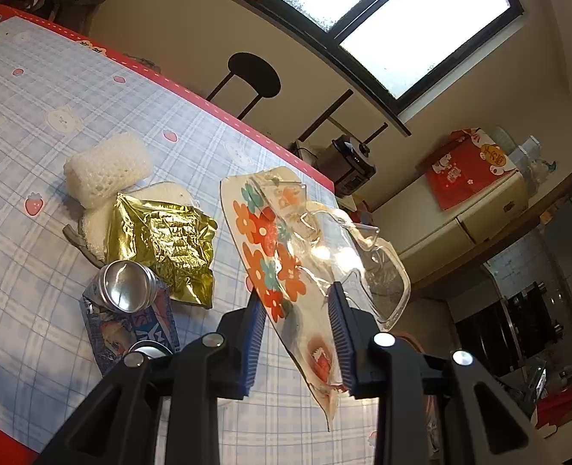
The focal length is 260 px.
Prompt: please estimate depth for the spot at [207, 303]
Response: ~27.5 cm

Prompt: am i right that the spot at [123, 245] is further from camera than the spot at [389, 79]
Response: no

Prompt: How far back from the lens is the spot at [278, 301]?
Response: ~11.4 cm

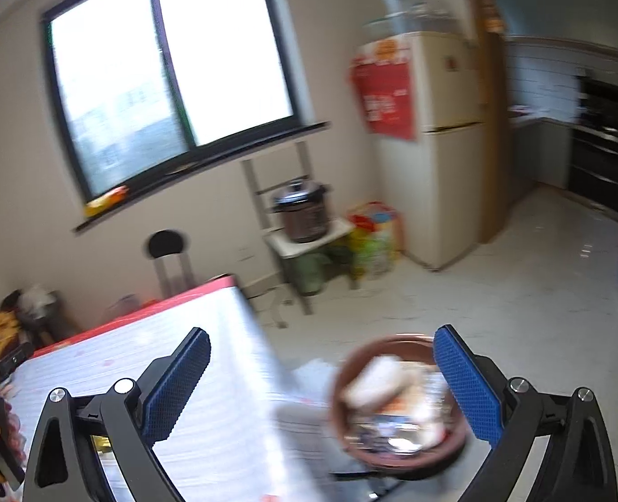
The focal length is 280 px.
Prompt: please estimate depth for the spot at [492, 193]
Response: ~144.8 cm

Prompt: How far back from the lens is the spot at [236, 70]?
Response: ~131.9 cm

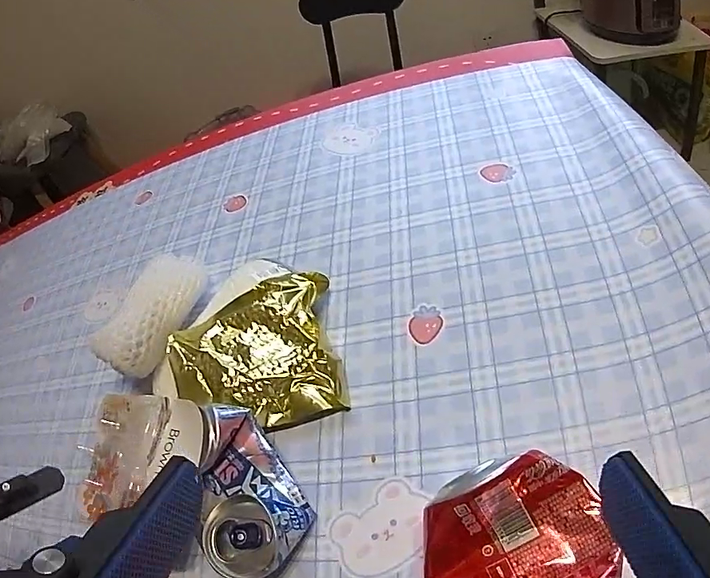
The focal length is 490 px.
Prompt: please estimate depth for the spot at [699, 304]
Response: ~25.1 cm

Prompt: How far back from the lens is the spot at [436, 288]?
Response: ~35.4 cm

